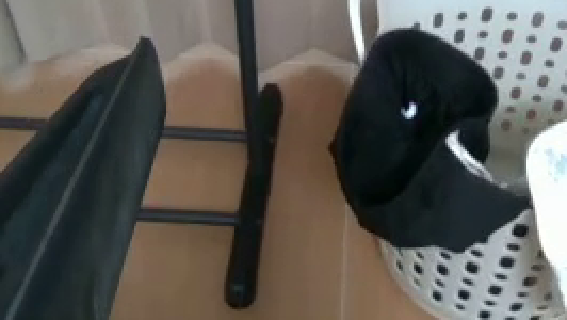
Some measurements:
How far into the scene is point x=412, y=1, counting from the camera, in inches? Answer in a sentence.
Seen from the camera, point x=412, y=1 lies at a depth of 34.1 inches.
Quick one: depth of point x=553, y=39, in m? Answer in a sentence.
The distance from the camera to point x=553, y=39 is 0.920 metres.
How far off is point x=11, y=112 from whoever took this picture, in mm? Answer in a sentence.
From the lens, point x=11, y=112 is about 1211 millimetres away.
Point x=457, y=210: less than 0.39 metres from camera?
No.
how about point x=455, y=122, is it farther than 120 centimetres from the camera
No.
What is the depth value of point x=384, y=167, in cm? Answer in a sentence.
The z-distance from the camera to point x=384, y=167 is 66.3 centimetres.
